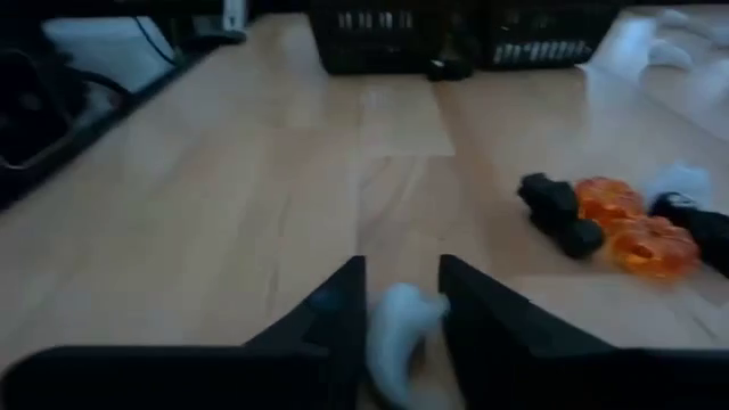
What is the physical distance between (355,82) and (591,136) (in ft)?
0.471

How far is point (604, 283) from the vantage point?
10.7 centimetres

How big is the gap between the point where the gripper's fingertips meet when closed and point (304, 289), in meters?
0.029

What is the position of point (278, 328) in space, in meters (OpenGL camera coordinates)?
(-0.015, -0.021, -0.064)

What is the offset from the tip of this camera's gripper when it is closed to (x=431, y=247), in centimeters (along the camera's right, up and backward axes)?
(1.1, 0.5, -1.4)

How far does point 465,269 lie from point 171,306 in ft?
0.276

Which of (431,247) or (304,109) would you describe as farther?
(304,109)

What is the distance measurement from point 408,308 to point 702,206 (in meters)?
0.108

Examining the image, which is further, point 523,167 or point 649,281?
point 523,167

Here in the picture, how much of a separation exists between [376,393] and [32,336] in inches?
3.82

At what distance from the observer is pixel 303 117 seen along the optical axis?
20.3cm

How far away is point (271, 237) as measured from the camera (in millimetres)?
128

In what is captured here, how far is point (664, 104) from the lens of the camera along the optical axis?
0.210 metres

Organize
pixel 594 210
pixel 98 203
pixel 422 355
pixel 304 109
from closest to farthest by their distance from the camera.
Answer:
pixel 422 355 → pixel 594 210 → pixel 98 203 → pixel 304 109

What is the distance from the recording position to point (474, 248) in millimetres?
122

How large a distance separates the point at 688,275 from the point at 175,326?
0.148 m

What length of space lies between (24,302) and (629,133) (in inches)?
9.91

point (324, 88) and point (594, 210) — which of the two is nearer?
point (594, 210)

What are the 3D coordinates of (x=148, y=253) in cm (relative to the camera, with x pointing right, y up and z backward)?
(-7.3, -1.5, -12.4)

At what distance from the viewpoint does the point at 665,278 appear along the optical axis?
0.350 ft

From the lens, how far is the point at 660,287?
105mm

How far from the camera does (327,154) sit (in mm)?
172

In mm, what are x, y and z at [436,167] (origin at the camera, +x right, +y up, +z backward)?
(30, 17, -161)

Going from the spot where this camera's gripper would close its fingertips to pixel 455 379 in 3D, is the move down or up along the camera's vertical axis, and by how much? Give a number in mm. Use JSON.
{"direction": "down", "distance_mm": 22}

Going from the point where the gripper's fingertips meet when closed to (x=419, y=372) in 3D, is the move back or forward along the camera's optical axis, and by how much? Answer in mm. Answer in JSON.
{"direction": "back", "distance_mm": 22}

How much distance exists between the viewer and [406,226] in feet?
0.433

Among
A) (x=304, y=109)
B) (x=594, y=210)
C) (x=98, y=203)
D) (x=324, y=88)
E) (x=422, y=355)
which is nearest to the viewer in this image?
(x=422, y=355)
